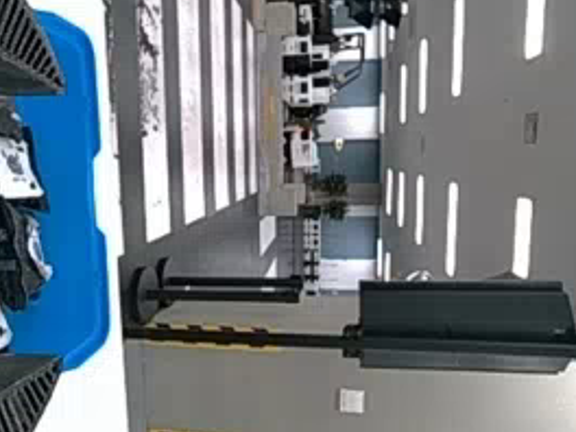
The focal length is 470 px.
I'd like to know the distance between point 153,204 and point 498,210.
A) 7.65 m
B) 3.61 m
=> B
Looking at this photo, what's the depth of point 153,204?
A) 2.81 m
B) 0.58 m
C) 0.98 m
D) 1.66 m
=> A
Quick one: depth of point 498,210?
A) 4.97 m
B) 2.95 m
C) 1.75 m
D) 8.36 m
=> A
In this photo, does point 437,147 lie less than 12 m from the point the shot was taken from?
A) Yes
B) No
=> A
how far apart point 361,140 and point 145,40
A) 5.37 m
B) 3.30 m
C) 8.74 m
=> C
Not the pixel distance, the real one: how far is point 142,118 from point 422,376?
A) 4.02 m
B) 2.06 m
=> B
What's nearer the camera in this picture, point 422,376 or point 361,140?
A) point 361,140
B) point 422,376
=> B
